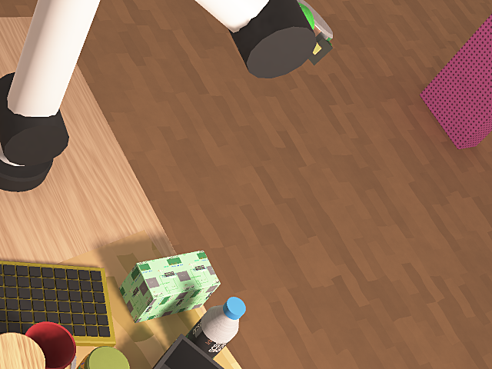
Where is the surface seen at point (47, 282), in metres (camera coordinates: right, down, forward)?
(-0.290, 0.143, 1.340)

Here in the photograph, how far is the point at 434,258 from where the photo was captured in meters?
3.195

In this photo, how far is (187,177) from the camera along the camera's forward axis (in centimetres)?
286.4

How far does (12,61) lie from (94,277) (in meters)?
0.456

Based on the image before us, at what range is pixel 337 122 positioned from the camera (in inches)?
134.20

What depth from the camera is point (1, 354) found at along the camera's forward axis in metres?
1.115

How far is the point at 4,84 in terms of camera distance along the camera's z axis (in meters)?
1.371

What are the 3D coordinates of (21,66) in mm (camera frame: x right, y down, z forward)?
(-314, -166, 1288)

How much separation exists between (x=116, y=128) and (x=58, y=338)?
1.650 metres

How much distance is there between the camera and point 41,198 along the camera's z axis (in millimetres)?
1451

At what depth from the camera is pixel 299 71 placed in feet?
11.467

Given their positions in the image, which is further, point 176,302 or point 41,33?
point 176,302

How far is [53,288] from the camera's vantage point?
52.80 inches

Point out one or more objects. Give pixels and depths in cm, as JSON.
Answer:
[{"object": "bottle", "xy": [217, 327], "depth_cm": 131.1}]

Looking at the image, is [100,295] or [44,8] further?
[100,295]

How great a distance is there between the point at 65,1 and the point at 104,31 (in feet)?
6.430

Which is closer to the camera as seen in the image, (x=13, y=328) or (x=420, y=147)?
(x=13, y=328)

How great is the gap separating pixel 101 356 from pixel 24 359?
96 mm
